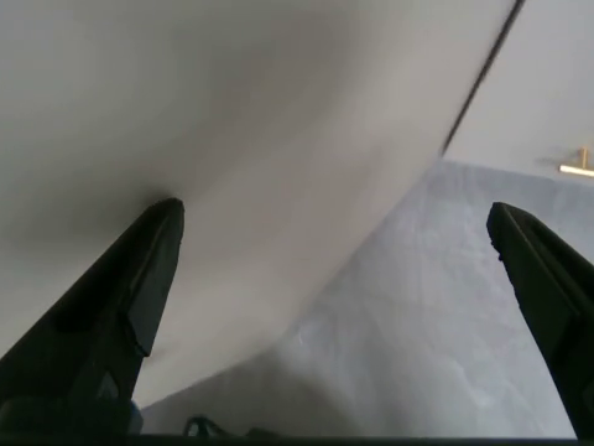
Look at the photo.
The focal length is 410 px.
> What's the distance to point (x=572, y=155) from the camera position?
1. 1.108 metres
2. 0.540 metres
2. 0.540 metres
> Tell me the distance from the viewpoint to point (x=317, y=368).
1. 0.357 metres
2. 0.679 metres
2. 0.679 metres
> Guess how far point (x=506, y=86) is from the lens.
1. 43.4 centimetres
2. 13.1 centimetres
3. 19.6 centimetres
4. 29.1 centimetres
1. 43.4 centimetres
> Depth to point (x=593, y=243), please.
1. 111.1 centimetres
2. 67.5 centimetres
2. 67.5 centimetres
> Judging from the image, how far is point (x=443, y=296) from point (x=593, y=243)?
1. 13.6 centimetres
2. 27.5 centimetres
2. 27.5 centimetres
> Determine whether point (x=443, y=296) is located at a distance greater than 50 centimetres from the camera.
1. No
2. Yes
2. Yes
